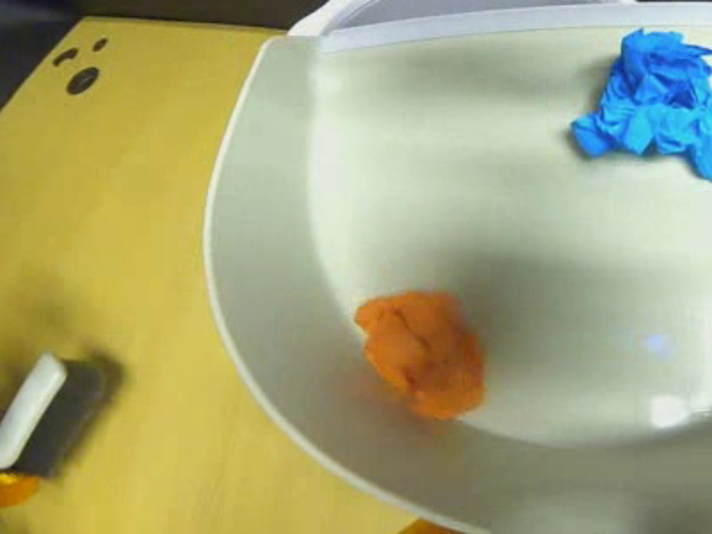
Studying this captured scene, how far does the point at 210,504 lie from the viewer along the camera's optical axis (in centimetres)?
33.1

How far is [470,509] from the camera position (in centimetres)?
11.1

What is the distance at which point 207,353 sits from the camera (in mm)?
360

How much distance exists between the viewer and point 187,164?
0.407 m

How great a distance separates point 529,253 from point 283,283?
7.3 cm

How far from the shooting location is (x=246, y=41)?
1.503 ft

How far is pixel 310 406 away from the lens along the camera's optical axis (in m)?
0.136

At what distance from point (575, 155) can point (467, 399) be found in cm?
8.5

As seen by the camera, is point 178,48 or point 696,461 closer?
point 696,461

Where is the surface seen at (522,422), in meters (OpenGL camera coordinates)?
(0.042, -0.048, -0.145)

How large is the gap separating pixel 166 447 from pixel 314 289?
24.4 centimetres

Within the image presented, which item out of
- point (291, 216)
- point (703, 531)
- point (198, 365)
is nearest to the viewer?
point (703, 531)

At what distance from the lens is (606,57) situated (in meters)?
0.146

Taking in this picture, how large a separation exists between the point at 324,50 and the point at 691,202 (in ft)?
0.437

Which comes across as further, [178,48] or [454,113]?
[178,48]

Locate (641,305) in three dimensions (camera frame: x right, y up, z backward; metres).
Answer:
(0.077, -0.013, -0.140)

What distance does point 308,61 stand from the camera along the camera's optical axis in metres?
0.187

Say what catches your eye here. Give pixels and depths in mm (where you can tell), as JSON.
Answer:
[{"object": "crumpled blue scrap", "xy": [659, 100], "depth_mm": 135}, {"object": "desktop", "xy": [125, 280], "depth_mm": 382}, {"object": "crumpled orange scrap", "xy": [422, 353], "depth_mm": 156}, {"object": "broom", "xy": [27, 412]}, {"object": "white dustpan", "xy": [606, 314], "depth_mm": 144}]
